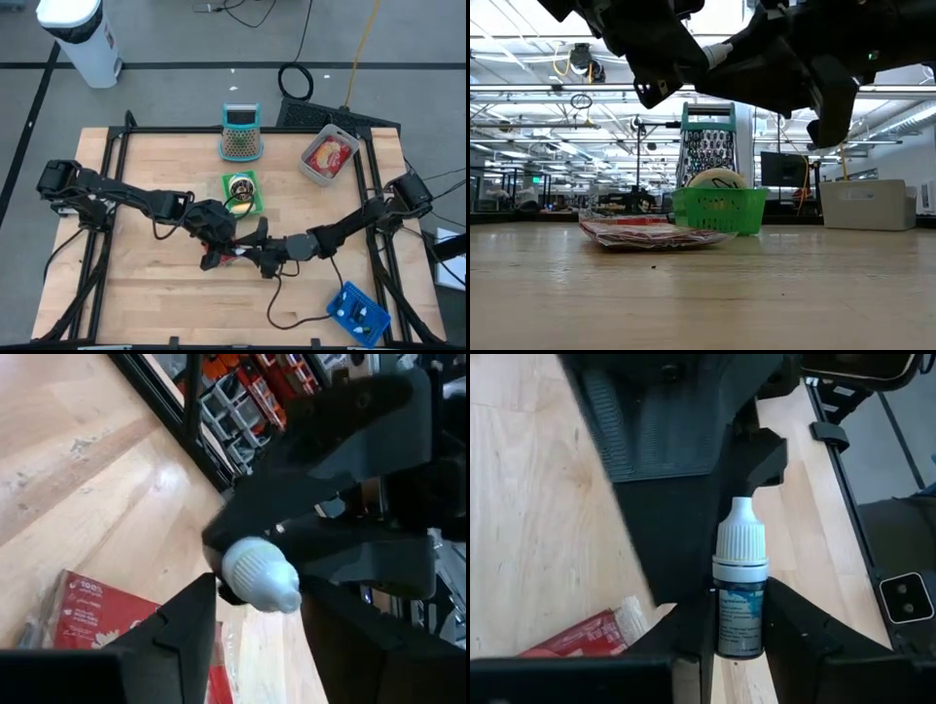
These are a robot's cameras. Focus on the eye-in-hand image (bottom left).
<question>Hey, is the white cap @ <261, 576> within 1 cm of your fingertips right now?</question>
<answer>No.</answer>
